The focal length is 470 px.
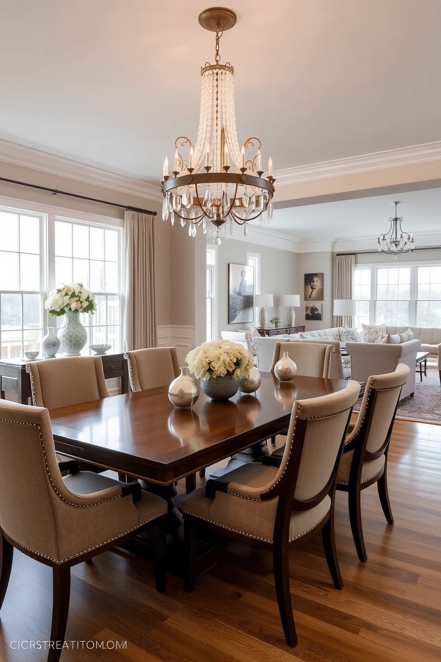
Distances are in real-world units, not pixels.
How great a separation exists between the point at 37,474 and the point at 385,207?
705cm

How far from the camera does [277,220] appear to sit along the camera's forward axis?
8.48 m

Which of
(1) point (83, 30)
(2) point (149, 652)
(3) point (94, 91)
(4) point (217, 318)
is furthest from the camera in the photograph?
(4) point (217, 318)

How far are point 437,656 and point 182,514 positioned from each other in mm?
1222

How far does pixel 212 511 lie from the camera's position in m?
2.02

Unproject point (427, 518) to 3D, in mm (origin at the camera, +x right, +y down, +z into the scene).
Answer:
(1280, 1157, 2910)

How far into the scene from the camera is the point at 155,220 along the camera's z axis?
597 cm

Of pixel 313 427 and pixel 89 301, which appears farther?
pixel 89 301

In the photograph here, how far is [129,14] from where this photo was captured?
95.5 inches

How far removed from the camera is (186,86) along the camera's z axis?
3246 millimetres

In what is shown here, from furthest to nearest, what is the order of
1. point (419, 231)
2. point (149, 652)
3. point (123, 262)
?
1. point (419, 231)
2. point (123, 262)
3. point (149, 652)

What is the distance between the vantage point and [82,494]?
2008mm

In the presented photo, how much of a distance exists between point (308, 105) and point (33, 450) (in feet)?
10.2

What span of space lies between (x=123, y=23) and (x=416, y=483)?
138 inches

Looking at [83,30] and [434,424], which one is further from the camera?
[434,424]

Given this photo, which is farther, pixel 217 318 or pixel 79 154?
pixel 217 318

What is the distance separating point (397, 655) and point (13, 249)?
431 centimetres

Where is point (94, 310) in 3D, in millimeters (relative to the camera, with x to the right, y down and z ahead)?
(-1245, -200, 4672)

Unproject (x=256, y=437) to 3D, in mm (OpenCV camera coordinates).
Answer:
(166, 487, 2154)

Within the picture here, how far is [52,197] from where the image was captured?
15.5 feet

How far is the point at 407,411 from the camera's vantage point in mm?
5770

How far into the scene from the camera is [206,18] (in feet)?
7.99

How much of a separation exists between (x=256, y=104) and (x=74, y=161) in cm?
216
